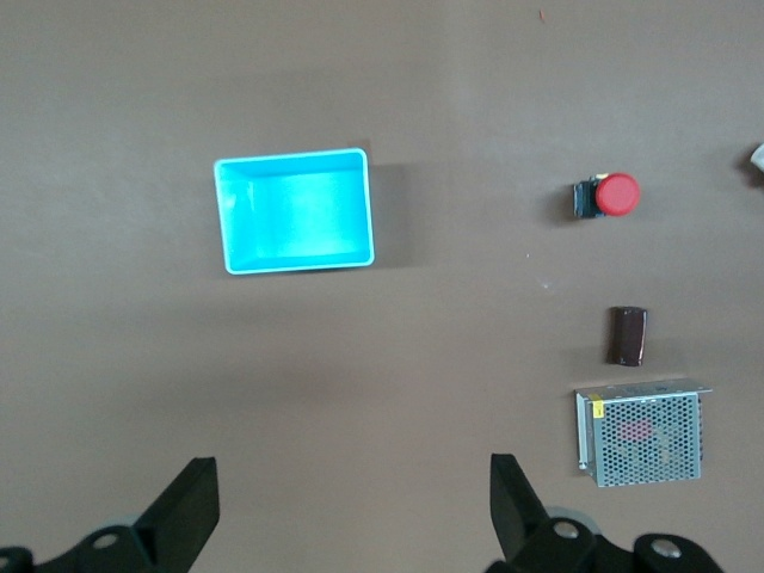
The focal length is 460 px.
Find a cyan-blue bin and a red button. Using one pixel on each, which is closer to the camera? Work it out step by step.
Cyan-blue bin: at (295, 211), depth: about 51.2 cm
Red button: at (616, 196), depth: about 41.9 cm
Comparison: 41.9 < 51.2
Closer: red button
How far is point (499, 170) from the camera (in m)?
0.495
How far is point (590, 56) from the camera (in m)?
0.475
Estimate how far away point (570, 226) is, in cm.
50.0
